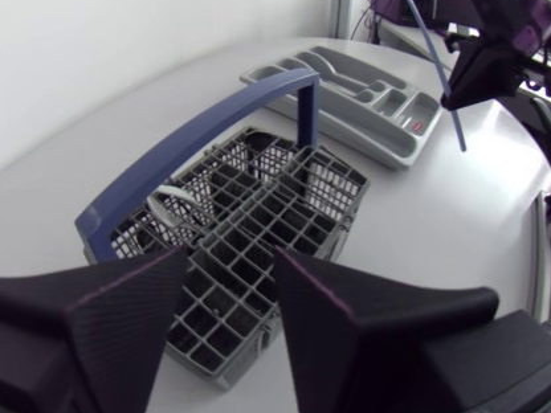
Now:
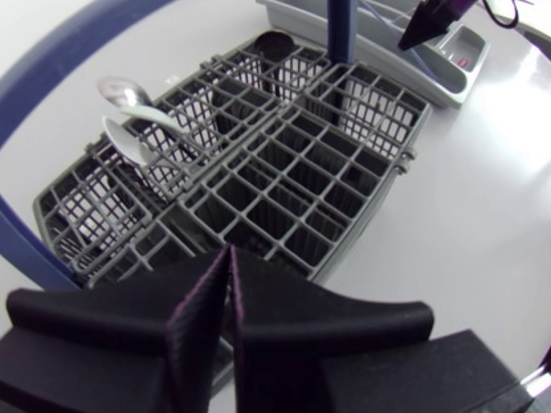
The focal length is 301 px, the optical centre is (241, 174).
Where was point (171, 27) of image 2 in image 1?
[165, 98]
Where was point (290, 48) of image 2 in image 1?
[270, 140]
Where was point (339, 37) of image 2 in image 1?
[305, 132]
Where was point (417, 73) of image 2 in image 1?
[372, 143]
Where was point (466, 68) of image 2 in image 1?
[419, 132]
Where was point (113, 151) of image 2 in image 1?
[147, 212]
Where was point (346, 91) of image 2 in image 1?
[310, 170]
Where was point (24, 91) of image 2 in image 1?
[145, 185]
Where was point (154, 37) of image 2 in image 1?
[150, 107]
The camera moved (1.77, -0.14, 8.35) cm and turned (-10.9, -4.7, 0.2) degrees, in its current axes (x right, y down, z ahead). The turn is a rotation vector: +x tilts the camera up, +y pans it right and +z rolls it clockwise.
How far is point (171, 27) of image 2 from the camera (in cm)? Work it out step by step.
In image 1: (165, 98)
Lens distortion: too large to triangulate
Depth by eye ≈ 52.2 cm
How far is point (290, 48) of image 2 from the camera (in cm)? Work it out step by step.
In image 1: (270, 140)
Lens distortion: too large to triangulate
Depth by eye ≈ 19.9 cm
